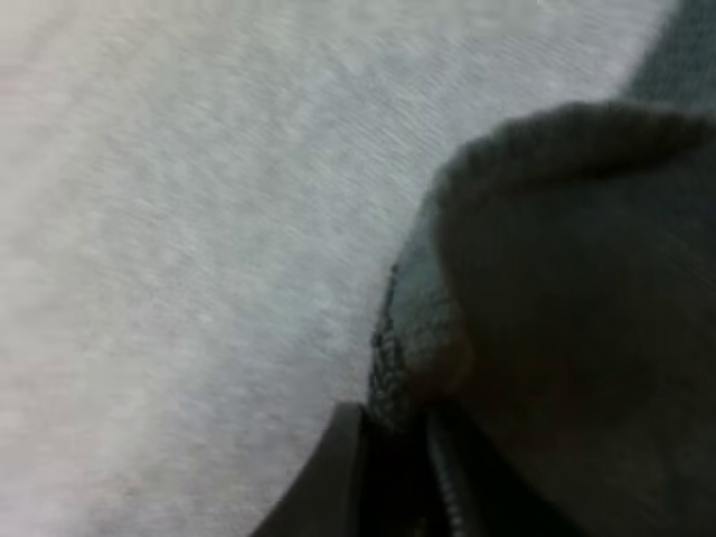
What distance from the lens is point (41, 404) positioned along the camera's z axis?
7.95 inches

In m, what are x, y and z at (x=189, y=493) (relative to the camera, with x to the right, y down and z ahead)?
(-0.048, 0.057, 0.182)

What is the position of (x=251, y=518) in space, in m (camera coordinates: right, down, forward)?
(-0.031, 0.061, 0.175)

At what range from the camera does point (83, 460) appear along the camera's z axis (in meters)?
0.19

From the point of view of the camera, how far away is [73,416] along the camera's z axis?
0.650 feet

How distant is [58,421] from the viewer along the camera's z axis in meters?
0.20

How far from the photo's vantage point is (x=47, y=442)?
198mm

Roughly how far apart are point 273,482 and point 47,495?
0.223ft

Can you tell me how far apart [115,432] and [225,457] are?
0.04 meters

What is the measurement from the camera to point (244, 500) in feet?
0.58

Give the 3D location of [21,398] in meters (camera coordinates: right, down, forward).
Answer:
(-0.104, 0.035, 0.204)

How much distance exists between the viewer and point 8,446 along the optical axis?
0.20 m

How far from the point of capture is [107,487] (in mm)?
188

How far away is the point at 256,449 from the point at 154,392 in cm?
3.6

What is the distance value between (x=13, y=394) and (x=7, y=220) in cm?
5.7

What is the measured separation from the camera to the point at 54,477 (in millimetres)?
193

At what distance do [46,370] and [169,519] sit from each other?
0.202 ft

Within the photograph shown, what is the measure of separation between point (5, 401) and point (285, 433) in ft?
0.30
